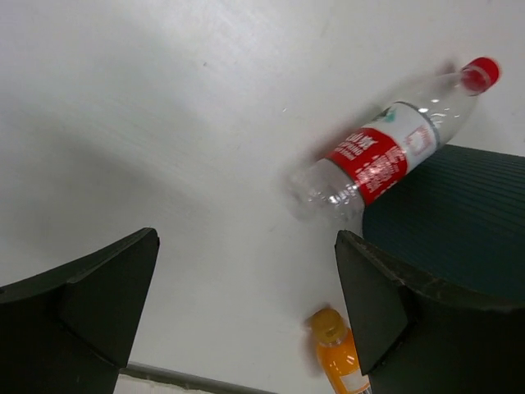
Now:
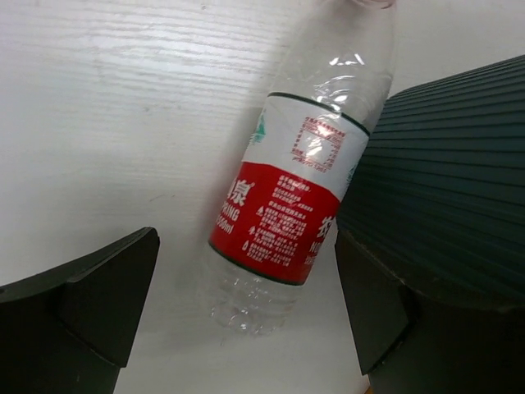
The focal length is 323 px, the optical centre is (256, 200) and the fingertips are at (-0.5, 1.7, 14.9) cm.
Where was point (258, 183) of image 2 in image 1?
[380, 143]
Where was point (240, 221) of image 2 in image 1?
[360, 157]
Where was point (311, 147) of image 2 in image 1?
[415, 140]
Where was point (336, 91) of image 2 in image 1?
[437, 121]
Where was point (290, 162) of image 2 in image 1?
[402, 142]
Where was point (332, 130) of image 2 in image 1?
[428, 138]
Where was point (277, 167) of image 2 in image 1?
[394, 141]
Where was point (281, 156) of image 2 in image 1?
[399, 136]
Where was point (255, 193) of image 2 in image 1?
[375, 147]
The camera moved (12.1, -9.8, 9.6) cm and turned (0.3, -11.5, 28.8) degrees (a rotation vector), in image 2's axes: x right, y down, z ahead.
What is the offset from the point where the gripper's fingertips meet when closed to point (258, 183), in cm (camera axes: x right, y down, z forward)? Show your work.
In image 1: (380, 143)
Lens distortion: small
With the camera's turn undone = (380, 143) rotated by (-0.3, 11.5, -28.8) degrees = (410, 65)
Shift in x = 410 - 258 = 152 px
Pixels from centre = 410 - 256 = 154 px
Depth = (focal length * move right - pixels from centre * move ahead) / shift = (323 * 12.1 - 154 * 9.6) / 152 = (3908.3 - 1478.4) / 152 = 2429.9 / 152 = 16.0 cm
Right of the camera = (x - centre x) * depth / focal length = (258 - 256) * 16.0 / 323 = 0.1 cm
Down from the camera = (y - centre y) * depth / focal length = (183 - 200) * 16.0 / 323 = -0.8 cm
From the fingertips = (right, down, depth) - fingertips = (0.1, -0.8, 16.0) - (-0.5, 1.7, 14.9) = (0.6, -2.5, 1.1) cm
Between the fingers? no
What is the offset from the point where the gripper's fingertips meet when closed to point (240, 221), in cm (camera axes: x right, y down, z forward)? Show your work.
In image 1: (360, 157)
Lens distortion: small
With the camera's turn undone = (360, 157) rotated by (-0.3, 11.5, -28.8) degrees = (397, 90)
Shift in x = 397 - 240 = 157 px
Pixels from centre = 397 - 256 = 141 px
Depth = (focal length * move right - pixels from centre * move ahead) / shift = (323 * 12.1 - 141 * 9.6) / 157 = (3908.3 - 1353.6) / 157 = 2554.7 / 157 = 16.3 cm
Right of the camera = (x - centre x) * depth / focal length = (240 - 256) * 16.3 / 323 = -0.8 cm
Down from the camera = (y - centre y) * depth / focal length = (221 - 200) * 16.3 / 323 = 1.1 cm
From the fingertips = (right, down, depth) - fingertips = (-0.8, 1.1, 16.3) - (-0.5, 1.7, 14.9) = (-0.3, -0.6, 1.4) cm
Between the fingers? maybe
